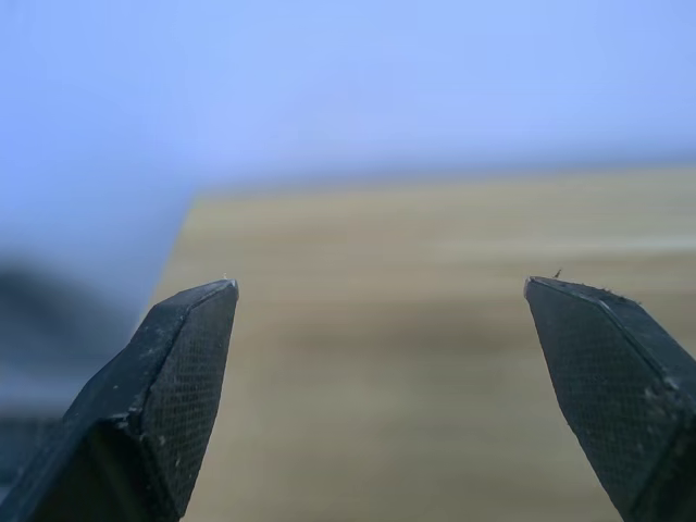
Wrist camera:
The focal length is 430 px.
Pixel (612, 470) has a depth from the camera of 0.069 metres.
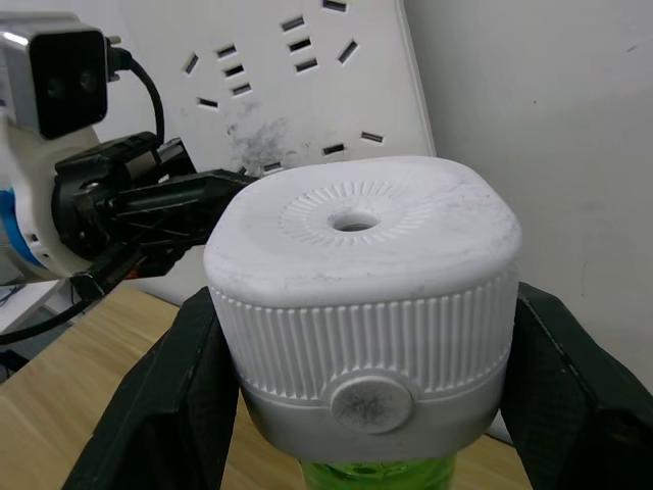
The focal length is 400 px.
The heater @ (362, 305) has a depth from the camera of 0.059 metres.
